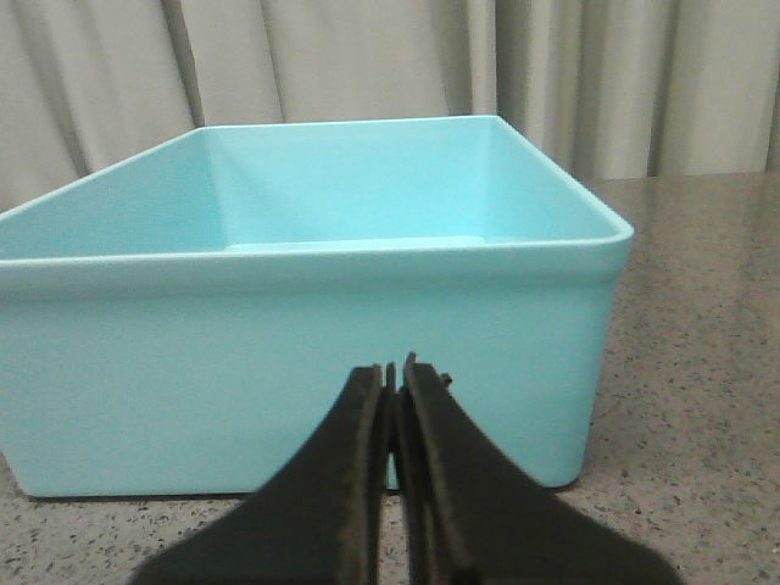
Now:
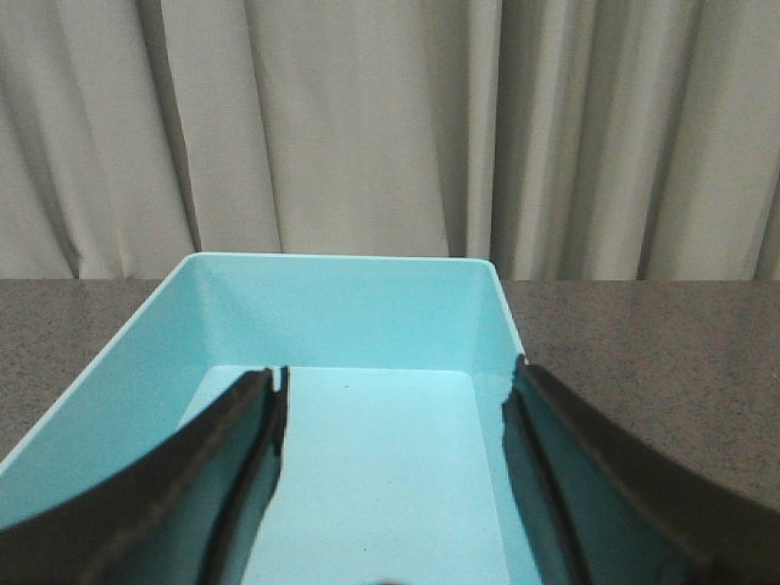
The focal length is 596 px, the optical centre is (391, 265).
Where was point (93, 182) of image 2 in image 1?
[106, 105]
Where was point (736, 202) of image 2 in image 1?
[741, 90]
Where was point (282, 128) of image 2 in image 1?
[286, 40]
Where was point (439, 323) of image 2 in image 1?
[449, 188]
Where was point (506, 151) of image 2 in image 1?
[508, 55]
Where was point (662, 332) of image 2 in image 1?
[675, 208]
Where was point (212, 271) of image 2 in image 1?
[222, 145]
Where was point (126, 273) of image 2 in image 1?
hidden
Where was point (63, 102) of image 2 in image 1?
[76, 24]
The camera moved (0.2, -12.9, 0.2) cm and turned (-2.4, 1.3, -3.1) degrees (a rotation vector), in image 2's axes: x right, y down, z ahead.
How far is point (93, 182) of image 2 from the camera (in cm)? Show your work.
Same point in image 1: (106, 105)
Lens distortion: small
With the camera's turn undone = (106, 105) rotated by (2.4, -1.3, 3.1) degrees = (95, 60)
Shift in y = 60 − 182 = -122 px
Pixels from centre = 60 − 265 = -205 px
Depth = (focal length × move down − pixels from centre × move ahead) ÷ shift = (596 × (-12.9) − (-205) × 0.2) ÷ (-122) = (-7688.4 − (-41)) ÷ (-122) = -7647.4 ÷ (-122) = 62.7 cm
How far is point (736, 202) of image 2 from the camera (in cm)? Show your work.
Same point in image 1: (741, 90)
Lens distortion: small
With the camera's turn undone = (741, 90) rotated by (2.4, -1.3, 3.1) degrees = (737, 84)
Shift in y = 84 − 202 = -118 px
Pixels from centre = 84 − 265 = -181 px
Depth = (focal length × move down − pixels from centre × move ahead) ÷ shift = (596 × (-12.9) − (-181) × 0.2) ÷ (-118) = (-7688.4 − (-36.2)) ÷ (-118) = -7652.2 ÷ (-118) = 64.8 cm
